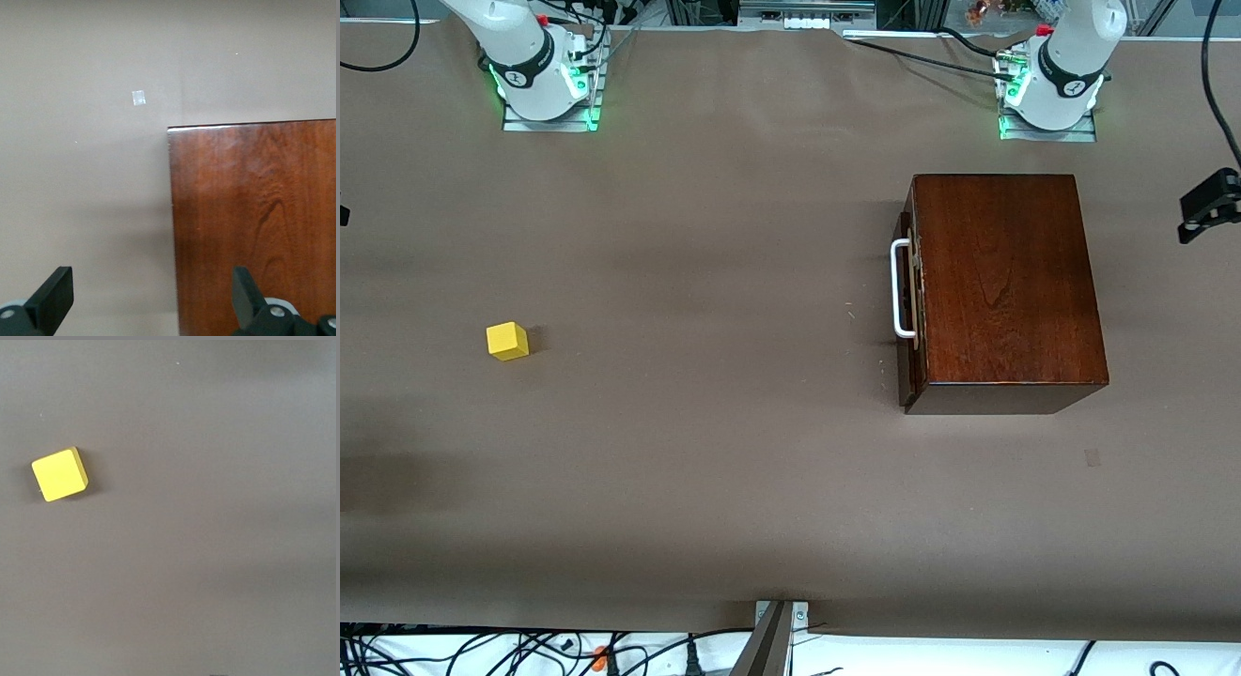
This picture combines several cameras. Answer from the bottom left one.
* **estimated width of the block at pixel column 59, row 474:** 58mm
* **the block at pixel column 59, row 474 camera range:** 489mm
